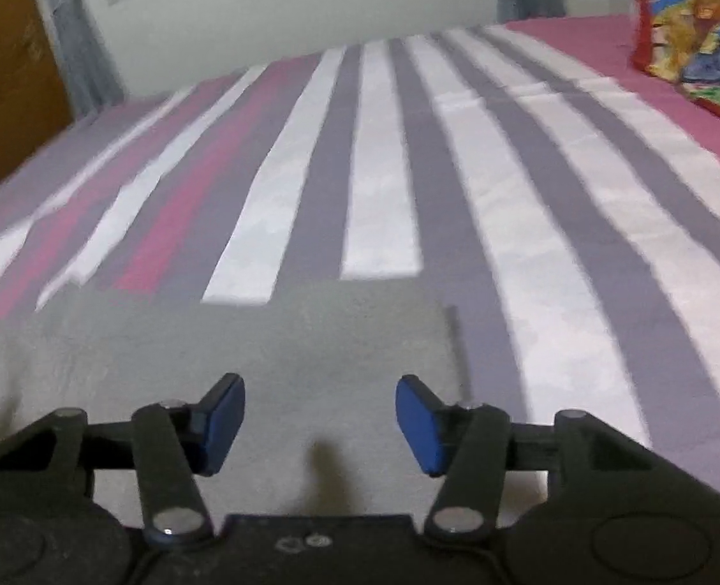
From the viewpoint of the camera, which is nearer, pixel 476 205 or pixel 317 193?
pixel 476 205

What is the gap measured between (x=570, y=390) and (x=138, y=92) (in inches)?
83.03

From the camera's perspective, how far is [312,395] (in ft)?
0.79

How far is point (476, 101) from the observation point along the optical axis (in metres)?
0.55

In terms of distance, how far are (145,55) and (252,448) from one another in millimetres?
2021

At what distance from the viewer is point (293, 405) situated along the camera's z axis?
0.24m

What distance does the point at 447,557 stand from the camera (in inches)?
2.07

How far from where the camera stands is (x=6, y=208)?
2.158 feet

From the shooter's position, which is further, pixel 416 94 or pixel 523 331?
pixel 416 94

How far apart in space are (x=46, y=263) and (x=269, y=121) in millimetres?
372

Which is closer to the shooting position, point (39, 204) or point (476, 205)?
point (476, 205)

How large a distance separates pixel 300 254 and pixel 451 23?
1723 mm

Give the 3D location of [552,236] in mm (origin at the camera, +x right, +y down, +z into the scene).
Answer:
(133, -38, 309)

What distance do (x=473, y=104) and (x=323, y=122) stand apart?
0.20 metres

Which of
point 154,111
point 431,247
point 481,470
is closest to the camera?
point 481,470

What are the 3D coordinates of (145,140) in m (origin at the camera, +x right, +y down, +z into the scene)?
(-0.377, -0.267, 0.750)

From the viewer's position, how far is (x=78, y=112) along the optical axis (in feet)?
5.56

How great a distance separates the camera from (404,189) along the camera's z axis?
0.40 m

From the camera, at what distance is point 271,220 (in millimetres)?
405

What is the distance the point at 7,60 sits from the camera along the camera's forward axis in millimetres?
1586

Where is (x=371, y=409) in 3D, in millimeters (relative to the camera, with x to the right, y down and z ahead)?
(6, 57, 227)

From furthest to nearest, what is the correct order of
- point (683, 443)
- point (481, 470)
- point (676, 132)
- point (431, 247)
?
point (676, 132)
point (431, 247)
point (683, 443)
point (481, 470)

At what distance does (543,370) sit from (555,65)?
620mm
